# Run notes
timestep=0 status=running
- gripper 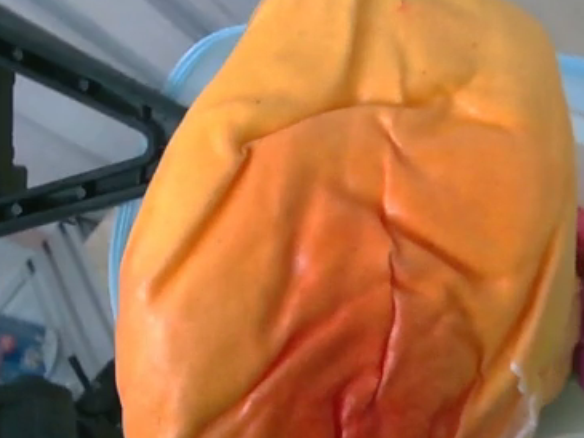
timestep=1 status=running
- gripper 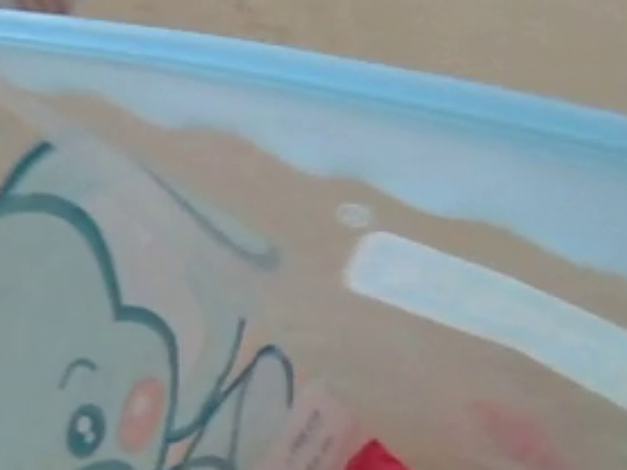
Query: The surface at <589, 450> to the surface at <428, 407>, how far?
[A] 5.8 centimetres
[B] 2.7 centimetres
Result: [A] 5.8 centimetres
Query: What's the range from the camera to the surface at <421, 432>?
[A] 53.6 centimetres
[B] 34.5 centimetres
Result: [B] 34.5 centimetres
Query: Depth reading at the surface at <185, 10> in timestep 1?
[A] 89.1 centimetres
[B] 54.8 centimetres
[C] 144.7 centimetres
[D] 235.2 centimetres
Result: [B] 54.8 centimetres
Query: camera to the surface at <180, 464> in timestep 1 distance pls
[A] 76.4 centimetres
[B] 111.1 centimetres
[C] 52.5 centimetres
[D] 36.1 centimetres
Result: [D] 36.1 centimetres
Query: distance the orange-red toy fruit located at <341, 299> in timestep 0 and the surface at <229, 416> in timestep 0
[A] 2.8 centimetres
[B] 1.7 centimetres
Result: [B] 1.7 centimetres
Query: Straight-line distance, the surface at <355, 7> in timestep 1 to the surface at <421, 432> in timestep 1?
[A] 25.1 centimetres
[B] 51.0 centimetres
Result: [A] 25.1 centimetres
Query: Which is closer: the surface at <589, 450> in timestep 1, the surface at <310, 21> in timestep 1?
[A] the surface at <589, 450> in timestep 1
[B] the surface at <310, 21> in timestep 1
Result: [A] the surface at <589, 450> in timestep 1
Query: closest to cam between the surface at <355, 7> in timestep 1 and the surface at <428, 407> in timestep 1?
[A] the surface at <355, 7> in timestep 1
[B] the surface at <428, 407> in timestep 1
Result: [B] the surface at <428, 407> in timestep 1
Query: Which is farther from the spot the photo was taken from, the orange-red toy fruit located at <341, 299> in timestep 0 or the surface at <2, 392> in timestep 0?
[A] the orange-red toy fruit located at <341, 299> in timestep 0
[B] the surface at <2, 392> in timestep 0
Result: [B] the surface at <2, 392> in timestep 0
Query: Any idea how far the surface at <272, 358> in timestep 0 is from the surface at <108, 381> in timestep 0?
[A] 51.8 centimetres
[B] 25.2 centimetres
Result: [A] 51.8 centimetres
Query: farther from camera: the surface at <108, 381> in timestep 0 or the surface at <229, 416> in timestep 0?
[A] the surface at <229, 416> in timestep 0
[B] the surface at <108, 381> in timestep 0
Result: [B] the surface at <108, 381> in timestep 0
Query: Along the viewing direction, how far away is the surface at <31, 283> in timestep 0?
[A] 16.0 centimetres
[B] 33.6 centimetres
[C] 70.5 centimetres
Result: [C] 70.5 centimetres
